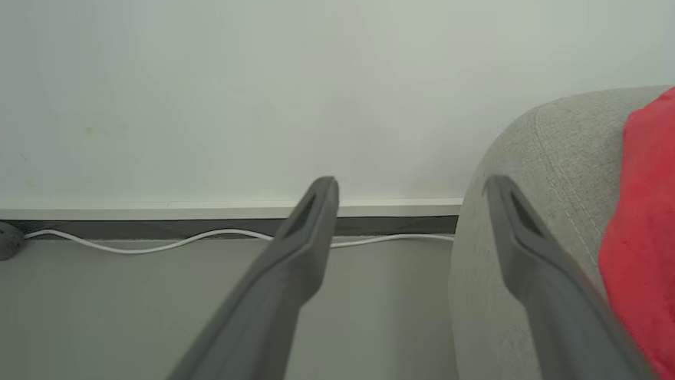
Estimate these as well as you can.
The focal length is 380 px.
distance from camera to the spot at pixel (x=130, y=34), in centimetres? 40.0 centimetres
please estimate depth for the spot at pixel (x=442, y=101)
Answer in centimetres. 41.0 centimetres
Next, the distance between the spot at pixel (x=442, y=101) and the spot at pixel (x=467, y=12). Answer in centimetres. 10.0 centimetres
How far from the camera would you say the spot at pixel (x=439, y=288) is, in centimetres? 46.5 centimetres
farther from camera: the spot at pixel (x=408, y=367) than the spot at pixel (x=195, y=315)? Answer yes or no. No
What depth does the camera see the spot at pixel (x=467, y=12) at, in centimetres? 34.2 centimetres
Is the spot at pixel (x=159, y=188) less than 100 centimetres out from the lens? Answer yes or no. Yes
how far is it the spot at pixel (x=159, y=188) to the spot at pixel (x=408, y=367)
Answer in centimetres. 38.6 centimetres
